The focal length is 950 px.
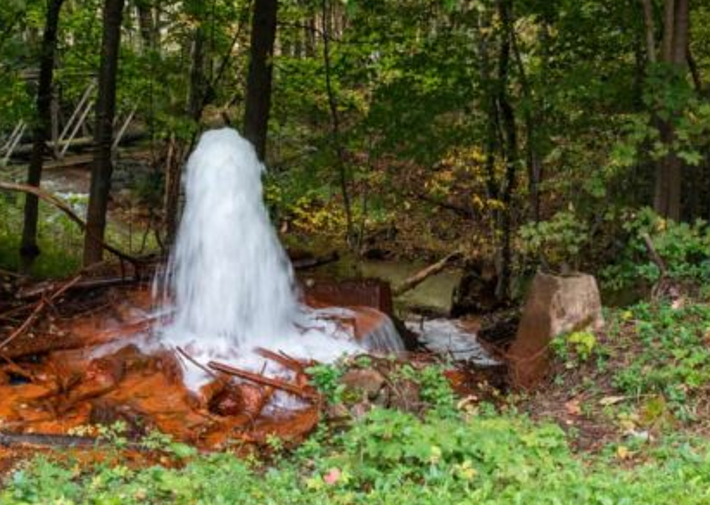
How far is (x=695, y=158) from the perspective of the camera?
27.0 ft

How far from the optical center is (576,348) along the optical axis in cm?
770

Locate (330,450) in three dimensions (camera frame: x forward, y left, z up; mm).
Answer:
(6381, 160, -1326)

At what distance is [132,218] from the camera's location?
766 inches

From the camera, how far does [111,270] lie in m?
10.9

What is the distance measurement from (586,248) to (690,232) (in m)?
5.44

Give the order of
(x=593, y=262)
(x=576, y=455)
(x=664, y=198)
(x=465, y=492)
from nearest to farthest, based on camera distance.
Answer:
1. (x=465, y=492)
2. (x=576, y=455)
3. (x=664, y=198)
4. (x=593, y=262)

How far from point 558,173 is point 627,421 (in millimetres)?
8991

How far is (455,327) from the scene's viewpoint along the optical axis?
12761 millimetres

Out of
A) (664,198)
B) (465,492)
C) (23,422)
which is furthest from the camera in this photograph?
(664,198)

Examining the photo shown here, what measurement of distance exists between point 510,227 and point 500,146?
4.91ft

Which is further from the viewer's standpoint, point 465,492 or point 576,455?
point 576,455

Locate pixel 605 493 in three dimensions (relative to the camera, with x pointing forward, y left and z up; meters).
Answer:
(4.59, -1.23, -1.18)

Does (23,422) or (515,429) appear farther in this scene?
(23,422)

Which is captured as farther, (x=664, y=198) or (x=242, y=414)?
(x=664, y=198)

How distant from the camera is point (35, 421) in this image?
7369 millimetres

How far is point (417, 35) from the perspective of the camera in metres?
14.2

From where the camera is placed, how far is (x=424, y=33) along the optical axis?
14160mm

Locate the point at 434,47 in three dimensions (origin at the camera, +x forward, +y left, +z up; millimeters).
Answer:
(13767, -1157, 2974)

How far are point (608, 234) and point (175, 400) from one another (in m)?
7.87

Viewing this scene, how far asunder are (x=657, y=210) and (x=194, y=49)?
30.7 ft

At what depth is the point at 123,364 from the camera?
838cm

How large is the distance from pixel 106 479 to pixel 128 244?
1269 cm
